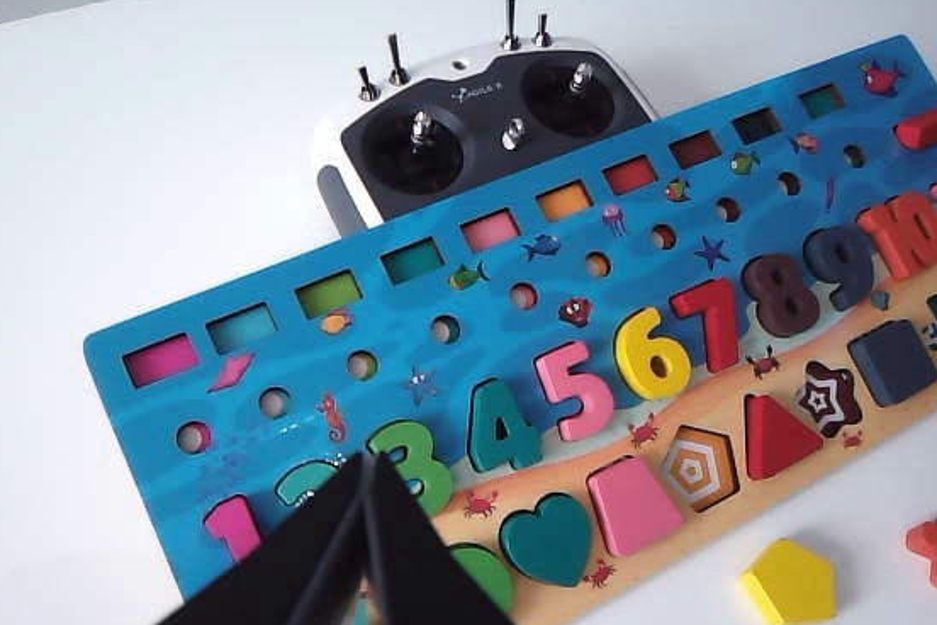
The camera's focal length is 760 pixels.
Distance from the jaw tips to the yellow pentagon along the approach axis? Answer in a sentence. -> The approach-axis offset between the TCP and the yellow pentagon is 13.4 cm.
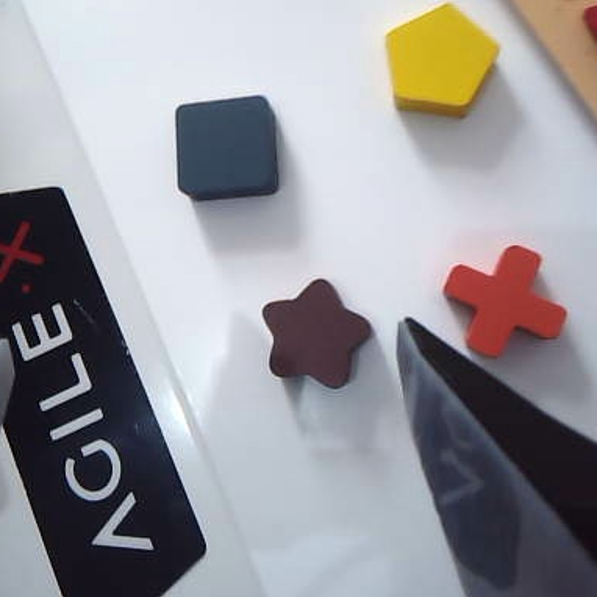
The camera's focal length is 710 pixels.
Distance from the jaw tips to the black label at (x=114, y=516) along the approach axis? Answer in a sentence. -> The approach-axis offset between the TCP and the black label is 9.2 cm.
